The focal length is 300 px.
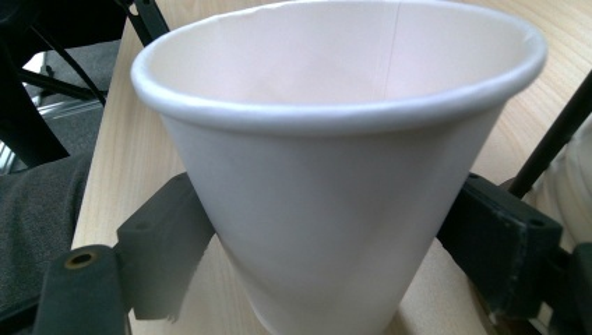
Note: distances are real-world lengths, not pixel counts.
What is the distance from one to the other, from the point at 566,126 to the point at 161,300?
0.13 metres

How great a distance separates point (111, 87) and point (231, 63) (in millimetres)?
223

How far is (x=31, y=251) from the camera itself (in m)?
0.25

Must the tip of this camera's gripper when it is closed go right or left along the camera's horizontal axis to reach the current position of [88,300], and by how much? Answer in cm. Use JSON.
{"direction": "left", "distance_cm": 4.3}

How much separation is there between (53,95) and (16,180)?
132.5cm

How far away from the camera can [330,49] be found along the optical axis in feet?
0.32

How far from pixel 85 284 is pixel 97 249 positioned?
10 millimetres

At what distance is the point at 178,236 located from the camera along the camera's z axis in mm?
70

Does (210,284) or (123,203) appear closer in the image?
(210,284)

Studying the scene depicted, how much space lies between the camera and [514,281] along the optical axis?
0.213 ft

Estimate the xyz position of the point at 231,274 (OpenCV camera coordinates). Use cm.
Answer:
(-3.2, 5.4, 15.1)

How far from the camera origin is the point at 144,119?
0.753 ft

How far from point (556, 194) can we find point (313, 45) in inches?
3.65

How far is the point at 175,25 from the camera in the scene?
0.31 m

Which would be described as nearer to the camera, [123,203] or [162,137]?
[123,203]

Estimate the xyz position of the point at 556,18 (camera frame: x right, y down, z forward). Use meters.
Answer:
(0.214, -0.122, 0.248)

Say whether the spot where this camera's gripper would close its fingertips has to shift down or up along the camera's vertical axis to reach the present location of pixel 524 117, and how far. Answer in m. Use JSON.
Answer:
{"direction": "up", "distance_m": 0.038}

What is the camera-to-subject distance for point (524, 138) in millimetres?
181

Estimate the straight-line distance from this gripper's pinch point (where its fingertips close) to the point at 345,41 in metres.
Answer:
0.05

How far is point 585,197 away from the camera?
8.5 centimetres

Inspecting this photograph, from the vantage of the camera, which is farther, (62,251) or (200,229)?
(62,251)

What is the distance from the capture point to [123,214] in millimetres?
179

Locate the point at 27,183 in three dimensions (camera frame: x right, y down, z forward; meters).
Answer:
(-0.255, 0.016, 0.286)

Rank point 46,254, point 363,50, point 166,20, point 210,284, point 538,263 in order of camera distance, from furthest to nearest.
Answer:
point 166,20, point 46,254, point 210,284, point 363,50, point 538,263

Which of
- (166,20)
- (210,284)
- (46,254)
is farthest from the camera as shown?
(166,20)

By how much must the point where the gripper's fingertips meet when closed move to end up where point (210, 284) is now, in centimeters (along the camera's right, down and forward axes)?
(-5.1, 5.1, 3.7)

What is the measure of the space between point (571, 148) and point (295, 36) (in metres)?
0.09
